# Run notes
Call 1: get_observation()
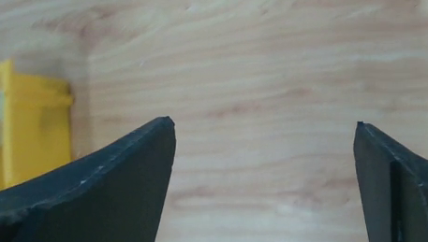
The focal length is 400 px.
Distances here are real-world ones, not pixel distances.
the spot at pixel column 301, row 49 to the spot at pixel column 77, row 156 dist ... 0.277 meters
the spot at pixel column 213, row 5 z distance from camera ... 0.400 meters
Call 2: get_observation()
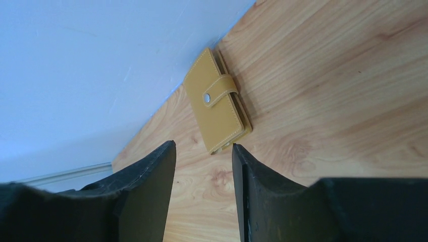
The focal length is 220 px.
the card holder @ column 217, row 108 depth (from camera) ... 0.233 meters
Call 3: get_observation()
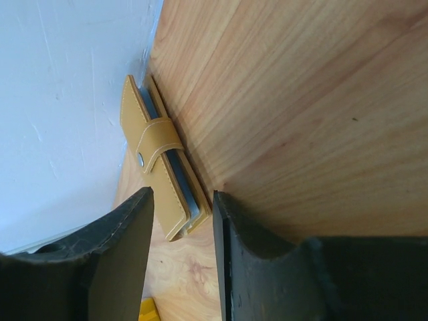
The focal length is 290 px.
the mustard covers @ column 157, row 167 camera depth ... 0.174 meters
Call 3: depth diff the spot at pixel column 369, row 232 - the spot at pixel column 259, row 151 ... -0.033 meters
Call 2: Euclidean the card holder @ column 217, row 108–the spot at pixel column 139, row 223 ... 0.168 meters
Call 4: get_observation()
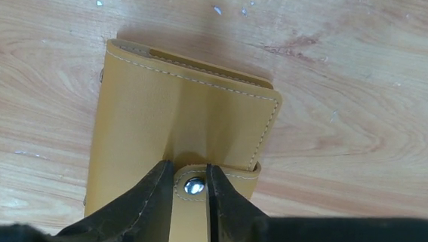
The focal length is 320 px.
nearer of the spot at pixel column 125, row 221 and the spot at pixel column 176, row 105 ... the spot at pixel column 125, row 221
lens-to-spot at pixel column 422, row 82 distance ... 0.150 meters
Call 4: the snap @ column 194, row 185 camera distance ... 0.157 meters
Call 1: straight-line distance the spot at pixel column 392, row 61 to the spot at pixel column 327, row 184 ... 0.115 meters
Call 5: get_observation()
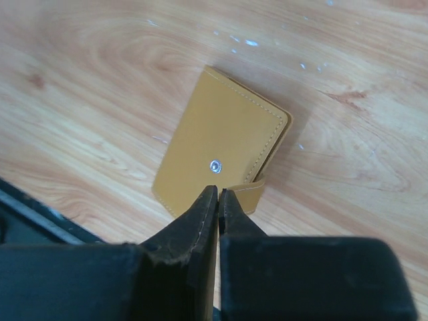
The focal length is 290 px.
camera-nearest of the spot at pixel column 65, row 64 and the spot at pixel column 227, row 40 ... the spot at pixel column 227, row 40
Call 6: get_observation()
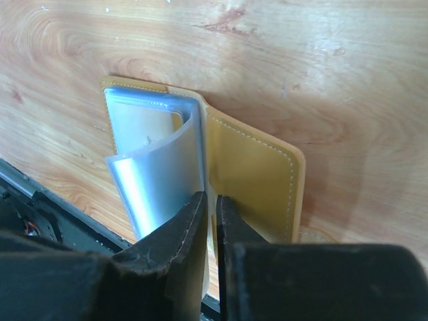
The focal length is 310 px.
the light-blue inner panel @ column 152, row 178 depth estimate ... 0.134 meters
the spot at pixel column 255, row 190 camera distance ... 0.128 meters
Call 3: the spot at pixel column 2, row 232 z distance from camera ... 0.533 meters
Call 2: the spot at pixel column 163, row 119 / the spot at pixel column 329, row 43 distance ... 0.306 meters
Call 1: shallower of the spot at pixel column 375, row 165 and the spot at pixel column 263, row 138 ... the spot at pixel column 375, row 165
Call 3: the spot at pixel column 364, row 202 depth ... 0.079 meters
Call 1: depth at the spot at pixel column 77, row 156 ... 0.477 meters
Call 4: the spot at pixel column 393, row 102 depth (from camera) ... 0.154 meters
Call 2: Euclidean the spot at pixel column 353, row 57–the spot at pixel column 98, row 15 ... 0.189 meters
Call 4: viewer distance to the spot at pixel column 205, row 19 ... 0.136 meters
